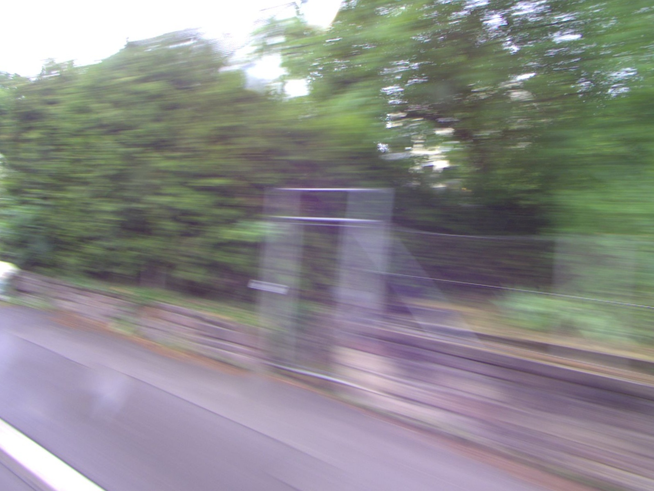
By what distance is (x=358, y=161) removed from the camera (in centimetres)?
696

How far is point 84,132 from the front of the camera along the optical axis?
6513 millimetres

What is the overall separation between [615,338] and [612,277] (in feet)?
3.54

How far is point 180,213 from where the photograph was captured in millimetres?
5699

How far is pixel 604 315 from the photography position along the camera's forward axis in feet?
18.6

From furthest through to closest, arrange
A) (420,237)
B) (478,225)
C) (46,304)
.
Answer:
(478,225) → (420,237) → (46,304)

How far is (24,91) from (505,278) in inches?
391

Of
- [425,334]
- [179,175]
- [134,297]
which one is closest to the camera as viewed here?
[425,334]

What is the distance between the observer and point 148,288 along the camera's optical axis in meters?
6.00

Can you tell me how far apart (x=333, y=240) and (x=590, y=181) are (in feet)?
17.2

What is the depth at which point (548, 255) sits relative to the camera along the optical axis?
29.8ft

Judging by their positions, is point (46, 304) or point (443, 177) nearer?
point (46, 304)

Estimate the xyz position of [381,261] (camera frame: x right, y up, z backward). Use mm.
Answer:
(1041, -298, -7686)

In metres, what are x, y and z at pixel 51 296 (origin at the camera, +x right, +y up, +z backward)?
(-4.60, -0.83, -6.81)

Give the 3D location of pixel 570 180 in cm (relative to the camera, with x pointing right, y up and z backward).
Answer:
(479, 123, -786)

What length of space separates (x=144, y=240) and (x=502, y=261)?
7242 mm

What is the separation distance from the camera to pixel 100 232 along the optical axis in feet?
19.8

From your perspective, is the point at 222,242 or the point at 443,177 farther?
the point at 443,177

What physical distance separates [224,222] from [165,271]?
1545 millimetres

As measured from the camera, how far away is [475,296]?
29.4ft

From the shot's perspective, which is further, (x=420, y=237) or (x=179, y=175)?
(x=420, y=237)

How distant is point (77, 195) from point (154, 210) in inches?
64.3

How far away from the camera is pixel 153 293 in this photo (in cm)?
577
